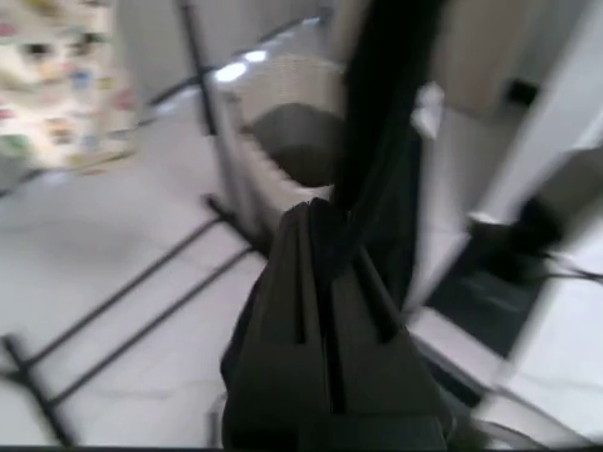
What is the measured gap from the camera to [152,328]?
1133 mm

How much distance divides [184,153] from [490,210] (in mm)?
1085

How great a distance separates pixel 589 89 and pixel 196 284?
107.7 centimetres

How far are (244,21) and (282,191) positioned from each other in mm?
1264

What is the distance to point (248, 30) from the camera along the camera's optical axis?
1.862m

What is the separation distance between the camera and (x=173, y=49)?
1.641 metres

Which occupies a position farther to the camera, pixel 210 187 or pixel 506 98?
pixel 506 98

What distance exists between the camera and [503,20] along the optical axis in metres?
1.435

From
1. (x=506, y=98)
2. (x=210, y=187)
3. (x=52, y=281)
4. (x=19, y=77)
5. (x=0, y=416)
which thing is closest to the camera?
(x=19, y=77)

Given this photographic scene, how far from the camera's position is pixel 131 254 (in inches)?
50.36

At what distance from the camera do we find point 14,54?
0.552 metres

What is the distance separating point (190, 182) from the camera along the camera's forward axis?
1470 millimetres

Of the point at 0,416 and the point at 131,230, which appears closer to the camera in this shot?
the point at 0,416

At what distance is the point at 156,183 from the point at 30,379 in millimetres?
738

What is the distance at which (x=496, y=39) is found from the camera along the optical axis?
4.868 feet

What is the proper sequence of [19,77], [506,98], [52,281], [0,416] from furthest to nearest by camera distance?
[506,98], [52,281], [0,416], [19,77]

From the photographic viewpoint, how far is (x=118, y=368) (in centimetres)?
106.1

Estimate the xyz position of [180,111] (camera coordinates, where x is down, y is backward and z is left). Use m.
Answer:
(-0.488, -1.705, 0.516)

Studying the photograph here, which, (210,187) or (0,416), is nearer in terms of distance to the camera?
(0,416)

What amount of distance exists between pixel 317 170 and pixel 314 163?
0.023 metres

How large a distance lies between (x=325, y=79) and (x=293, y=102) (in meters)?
0.169

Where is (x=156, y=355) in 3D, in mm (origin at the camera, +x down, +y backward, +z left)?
(356, -1085, 396)

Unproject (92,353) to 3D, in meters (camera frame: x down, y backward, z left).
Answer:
(0.353, -1.084, 0.577)
